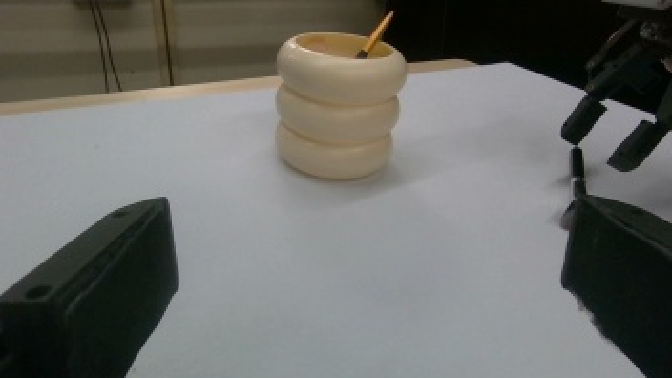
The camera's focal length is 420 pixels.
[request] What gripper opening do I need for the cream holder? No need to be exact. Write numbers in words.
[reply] Nine centimetres.
